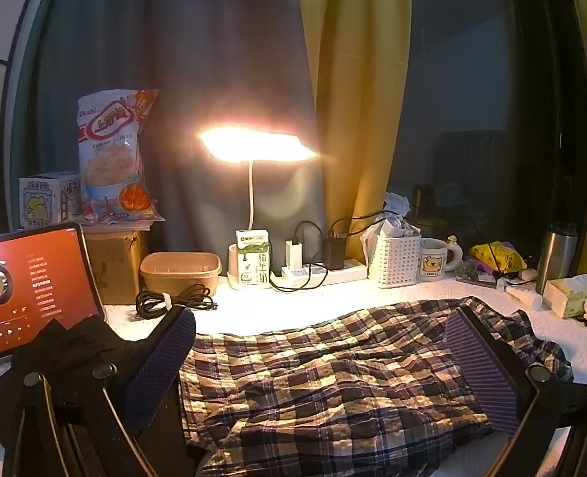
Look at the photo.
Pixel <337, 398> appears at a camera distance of 248 millimeters.
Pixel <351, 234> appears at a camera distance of 655 millimeters.
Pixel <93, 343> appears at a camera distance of 322 millimeters.
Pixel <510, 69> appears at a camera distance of 844 millimeters.
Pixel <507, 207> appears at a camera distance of 957 millimeters.
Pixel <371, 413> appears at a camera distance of 225 millimeters.
